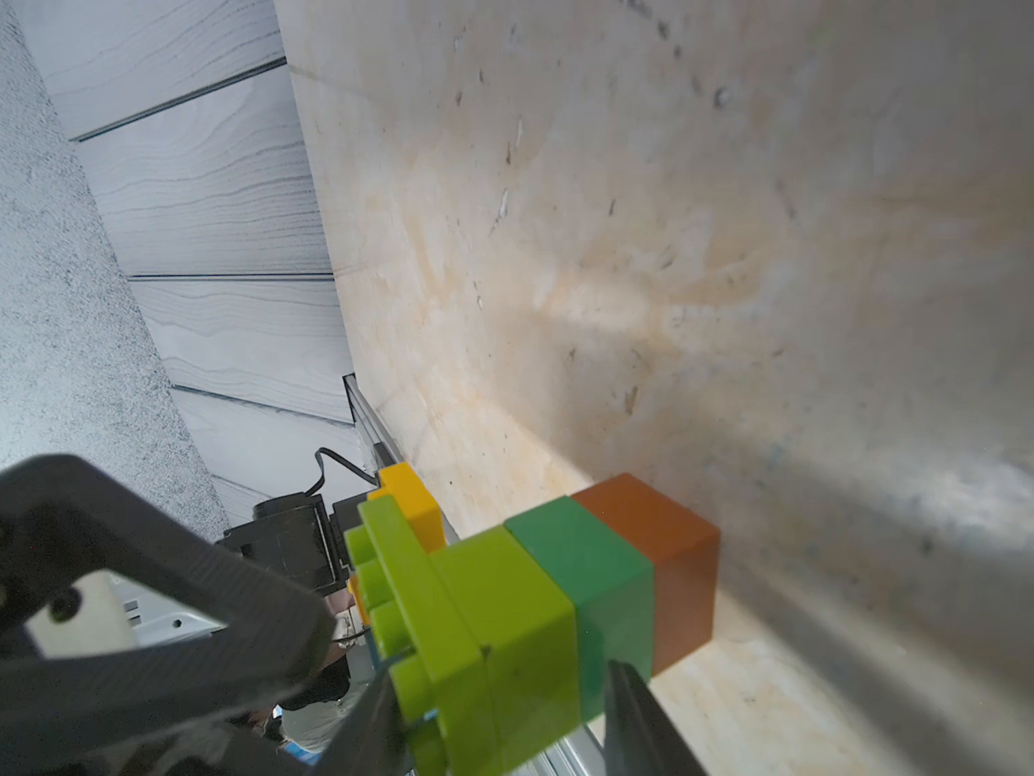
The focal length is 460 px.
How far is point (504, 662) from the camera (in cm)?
7.4
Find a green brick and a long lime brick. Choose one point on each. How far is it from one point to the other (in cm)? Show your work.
Green brick: at (516, 611), depth ≈ 7.9 cm
Long lime brick: at (439, 679), depth ≈ 6.9 cm
Difference in the image plane ≈ 1.3 cm
Depth difference = 7.9 - 6.9 = 1.0 cm
Distance = √(difference in the image plane² + depth difference²) = √(1.3² + 1.0²) = 1.6 cm
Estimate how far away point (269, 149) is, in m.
0.53
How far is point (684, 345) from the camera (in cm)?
9.2
